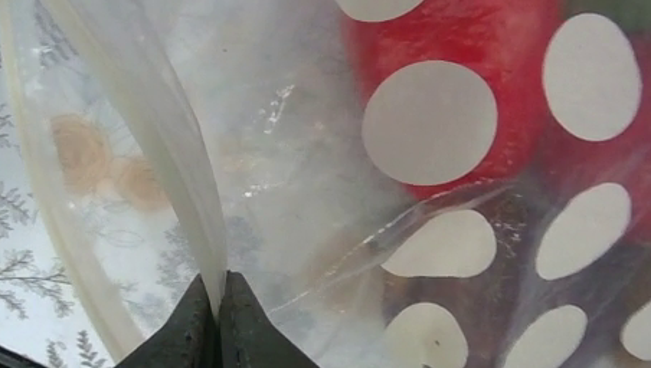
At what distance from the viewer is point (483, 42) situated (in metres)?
0.238

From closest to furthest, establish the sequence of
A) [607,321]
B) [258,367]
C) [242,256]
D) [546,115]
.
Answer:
[258,367] → [546,115] → [607,321] → [242,256]

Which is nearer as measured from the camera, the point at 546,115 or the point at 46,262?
the point at 546,115

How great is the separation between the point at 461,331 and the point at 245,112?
0.132 m

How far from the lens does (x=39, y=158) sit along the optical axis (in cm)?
29.2

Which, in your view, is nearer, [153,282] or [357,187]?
[357,187]

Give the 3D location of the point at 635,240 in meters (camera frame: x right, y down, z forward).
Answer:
(0.115, 0.022, 0.255)

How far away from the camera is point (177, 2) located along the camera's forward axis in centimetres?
27.7

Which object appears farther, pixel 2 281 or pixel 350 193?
pixel 2 281

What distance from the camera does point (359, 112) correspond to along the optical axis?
267 millimetres

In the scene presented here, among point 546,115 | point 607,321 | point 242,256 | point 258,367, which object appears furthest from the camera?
point 242,256

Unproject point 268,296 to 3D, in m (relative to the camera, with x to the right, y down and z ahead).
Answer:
(-0.028, 0.054, 0.296)

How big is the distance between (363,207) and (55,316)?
168 mm

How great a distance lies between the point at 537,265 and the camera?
0.830ft

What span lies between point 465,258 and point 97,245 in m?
0.173

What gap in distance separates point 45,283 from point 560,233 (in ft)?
0.784

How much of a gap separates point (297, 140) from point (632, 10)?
0.134 m

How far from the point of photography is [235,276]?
0.139 m

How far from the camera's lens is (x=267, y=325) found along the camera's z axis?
10.6cm

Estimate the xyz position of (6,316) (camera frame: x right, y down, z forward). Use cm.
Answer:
(-16.8, 7.0, 30.4)

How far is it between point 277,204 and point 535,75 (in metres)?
0.118

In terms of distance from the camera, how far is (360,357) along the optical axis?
0.286m

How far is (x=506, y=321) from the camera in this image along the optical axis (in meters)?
0.258
